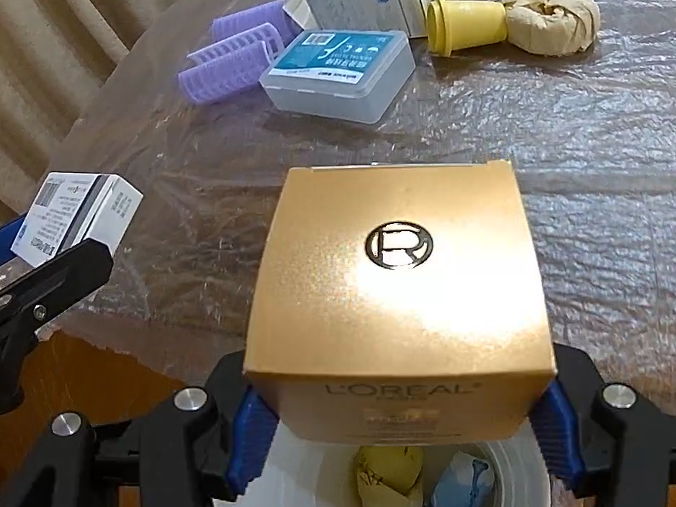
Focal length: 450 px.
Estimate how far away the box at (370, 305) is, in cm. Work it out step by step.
Physical size ≈ 6.1 cm
Edges: (251, 310), (544, 299)
Size in the image = √((544 − 251)² + (310 − 299)²) = 293 px
Distance = focal length × physical size ÷ size in the image = 450 × 6.1 ÷ 293 = 9.4 cm
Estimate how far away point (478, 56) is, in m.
0.258
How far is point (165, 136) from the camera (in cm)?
31.1
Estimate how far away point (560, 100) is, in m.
0.220
